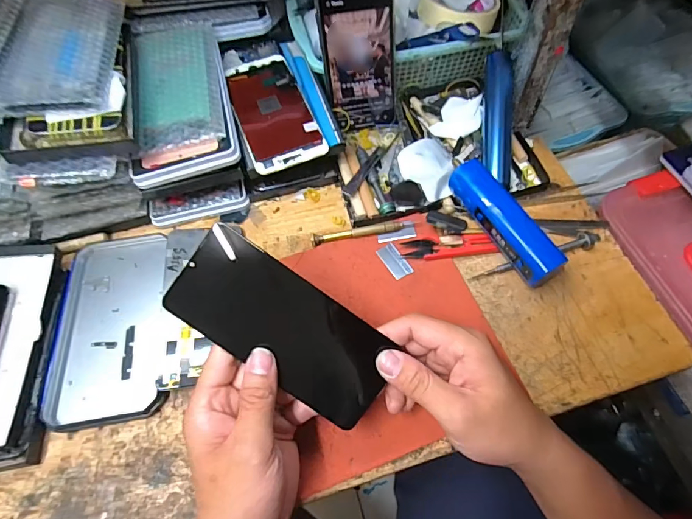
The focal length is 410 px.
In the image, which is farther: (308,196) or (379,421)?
(308,196)

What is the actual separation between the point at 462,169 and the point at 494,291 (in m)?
0.120

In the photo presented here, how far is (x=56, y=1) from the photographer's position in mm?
417

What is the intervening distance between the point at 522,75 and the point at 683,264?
0.260 meters

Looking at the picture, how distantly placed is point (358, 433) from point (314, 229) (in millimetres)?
202

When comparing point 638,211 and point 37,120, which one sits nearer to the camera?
point 37,120

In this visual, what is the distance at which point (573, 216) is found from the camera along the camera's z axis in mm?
411

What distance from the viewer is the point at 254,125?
42.4cm

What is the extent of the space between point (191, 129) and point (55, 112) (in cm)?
10.3

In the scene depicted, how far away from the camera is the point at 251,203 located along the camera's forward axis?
17.52 inches

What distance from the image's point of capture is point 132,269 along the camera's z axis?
41.6 cm

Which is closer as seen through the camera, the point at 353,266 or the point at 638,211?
the point at 353,266

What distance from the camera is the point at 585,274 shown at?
1.233 ft

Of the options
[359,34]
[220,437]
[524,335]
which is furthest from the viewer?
[359,34]

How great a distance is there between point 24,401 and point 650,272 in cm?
57.8

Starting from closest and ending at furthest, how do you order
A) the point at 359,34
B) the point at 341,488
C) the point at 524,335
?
the point at 341,488, the point at 524,335, the point at 359,34

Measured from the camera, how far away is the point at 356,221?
412 mm

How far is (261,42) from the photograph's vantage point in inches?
18.97

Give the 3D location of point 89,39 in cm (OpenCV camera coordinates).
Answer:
(-23.3, -20.2, 38.8)

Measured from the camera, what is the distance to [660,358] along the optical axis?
1.095ft

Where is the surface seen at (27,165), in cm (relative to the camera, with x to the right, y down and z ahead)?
(-25.7, -7.6, 34.7)

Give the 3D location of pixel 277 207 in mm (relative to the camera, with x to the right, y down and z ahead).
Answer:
(-72, -55, 440)

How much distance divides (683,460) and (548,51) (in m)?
0.470
